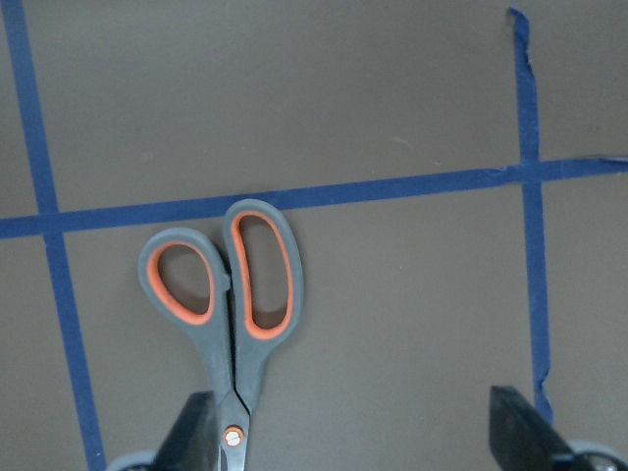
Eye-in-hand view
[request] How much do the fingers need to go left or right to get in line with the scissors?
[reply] 5.4 centimetres left.
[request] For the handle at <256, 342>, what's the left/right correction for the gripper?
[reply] 4.2 centimetres left.
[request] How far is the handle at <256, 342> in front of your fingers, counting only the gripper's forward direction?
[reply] 6.3 centimetres.
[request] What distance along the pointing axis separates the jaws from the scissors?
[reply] 6.7 centimetres.
